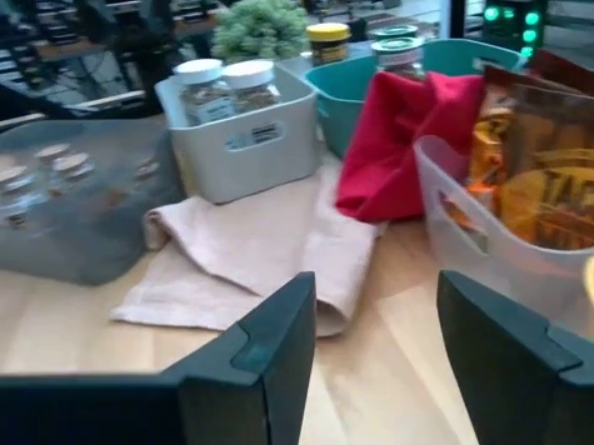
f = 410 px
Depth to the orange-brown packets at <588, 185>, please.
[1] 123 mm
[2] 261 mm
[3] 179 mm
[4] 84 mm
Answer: 3
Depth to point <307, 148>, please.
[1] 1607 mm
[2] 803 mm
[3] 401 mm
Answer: 3
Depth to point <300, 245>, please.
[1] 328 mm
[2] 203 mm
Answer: 1
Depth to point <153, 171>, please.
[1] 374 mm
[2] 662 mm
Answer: 1
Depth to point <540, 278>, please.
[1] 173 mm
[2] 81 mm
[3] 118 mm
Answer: 1
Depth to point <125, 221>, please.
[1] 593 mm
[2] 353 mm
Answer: 2
